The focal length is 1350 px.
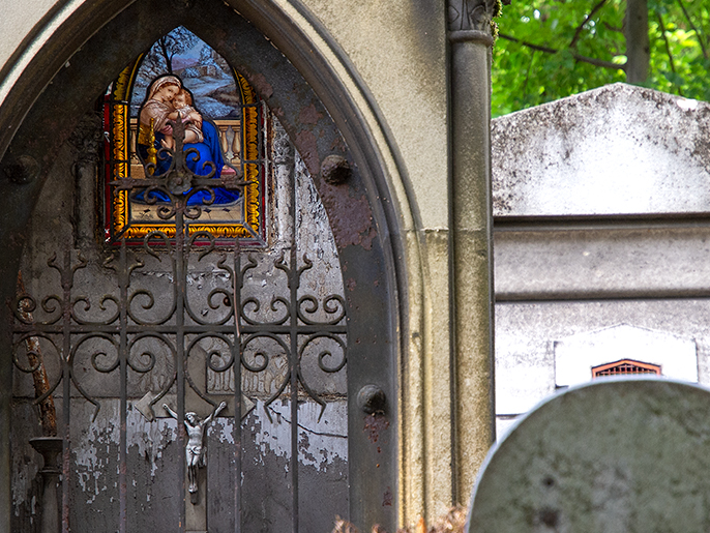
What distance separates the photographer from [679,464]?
3294 millimetres

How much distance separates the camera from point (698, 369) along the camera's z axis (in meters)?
7.09

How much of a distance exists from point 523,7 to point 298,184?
8.43 m

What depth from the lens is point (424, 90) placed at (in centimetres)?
490

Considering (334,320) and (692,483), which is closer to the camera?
(692,483)

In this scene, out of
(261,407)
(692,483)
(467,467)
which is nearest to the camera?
(692,483)

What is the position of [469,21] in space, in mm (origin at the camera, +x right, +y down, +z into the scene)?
(417, -894, 4930)

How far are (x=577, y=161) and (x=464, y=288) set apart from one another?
243 centimetres

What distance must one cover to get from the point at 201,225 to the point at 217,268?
0.27 meters

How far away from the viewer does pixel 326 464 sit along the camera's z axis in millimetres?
5505

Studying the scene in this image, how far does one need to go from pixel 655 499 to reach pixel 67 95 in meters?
2.87

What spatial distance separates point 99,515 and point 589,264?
2.88m

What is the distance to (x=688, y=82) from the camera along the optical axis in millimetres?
12799

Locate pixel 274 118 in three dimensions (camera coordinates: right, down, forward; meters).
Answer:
(-0.32, -0.59, 5.41)

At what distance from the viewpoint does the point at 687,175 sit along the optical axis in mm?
6999

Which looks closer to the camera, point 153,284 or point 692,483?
point 692,483

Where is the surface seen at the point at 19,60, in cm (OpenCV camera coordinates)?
(-120, -74, 492)

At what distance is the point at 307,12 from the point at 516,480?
225cm

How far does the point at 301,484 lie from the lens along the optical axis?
5489 mm

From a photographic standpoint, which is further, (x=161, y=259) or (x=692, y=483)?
(x=161, y=259)

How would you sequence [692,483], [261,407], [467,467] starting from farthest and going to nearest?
[261,407] > [467,467] > [692,483]

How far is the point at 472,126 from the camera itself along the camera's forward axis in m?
4.94

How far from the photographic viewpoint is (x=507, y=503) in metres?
3.32
